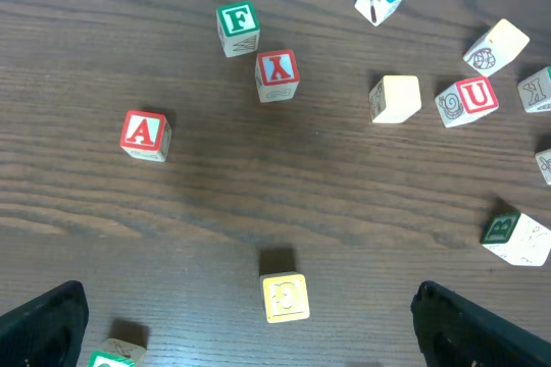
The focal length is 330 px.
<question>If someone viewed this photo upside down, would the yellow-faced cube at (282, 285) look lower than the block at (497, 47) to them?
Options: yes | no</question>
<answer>no</answer>
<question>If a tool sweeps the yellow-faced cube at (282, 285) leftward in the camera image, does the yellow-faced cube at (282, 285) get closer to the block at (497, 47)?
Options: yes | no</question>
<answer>no</answer>
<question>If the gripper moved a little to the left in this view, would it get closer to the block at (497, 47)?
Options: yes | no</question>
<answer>no</answer>
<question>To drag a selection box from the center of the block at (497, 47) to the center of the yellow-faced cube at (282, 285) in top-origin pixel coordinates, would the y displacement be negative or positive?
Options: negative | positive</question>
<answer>positive</answer>
